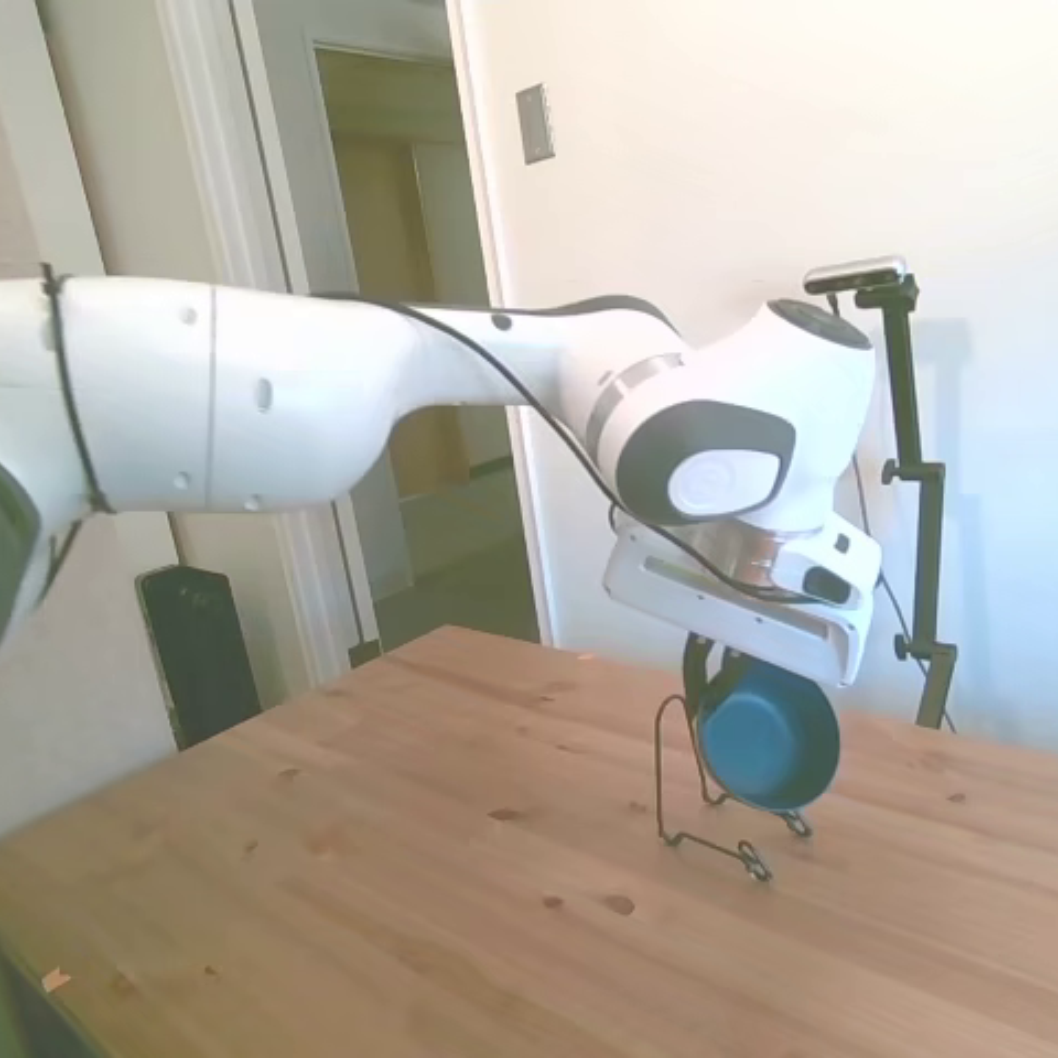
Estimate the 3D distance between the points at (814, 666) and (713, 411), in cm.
23.5
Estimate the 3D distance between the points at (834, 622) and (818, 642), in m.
0.02
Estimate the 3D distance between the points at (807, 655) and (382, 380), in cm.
35.9
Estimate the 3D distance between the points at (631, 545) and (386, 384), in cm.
25.5
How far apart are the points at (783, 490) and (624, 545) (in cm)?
14.3
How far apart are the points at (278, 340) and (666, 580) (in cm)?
34.4
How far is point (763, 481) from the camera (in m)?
0.50
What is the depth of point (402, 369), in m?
0.48
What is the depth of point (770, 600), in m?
0.61
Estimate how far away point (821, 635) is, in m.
0.60
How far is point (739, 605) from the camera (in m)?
0.62
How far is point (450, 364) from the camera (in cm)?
52.5
